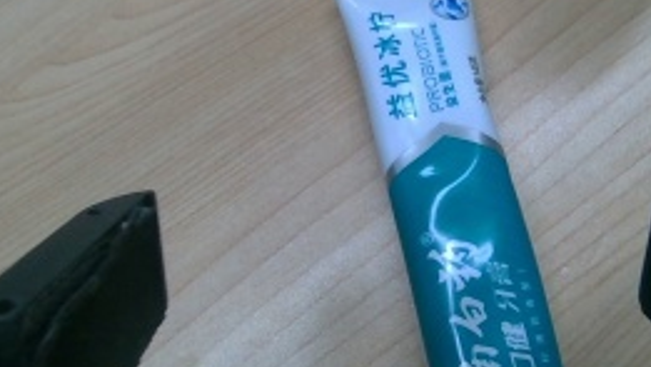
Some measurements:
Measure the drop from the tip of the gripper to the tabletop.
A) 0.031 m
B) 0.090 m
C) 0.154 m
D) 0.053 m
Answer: D)
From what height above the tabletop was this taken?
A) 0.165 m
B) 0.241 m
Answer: A)
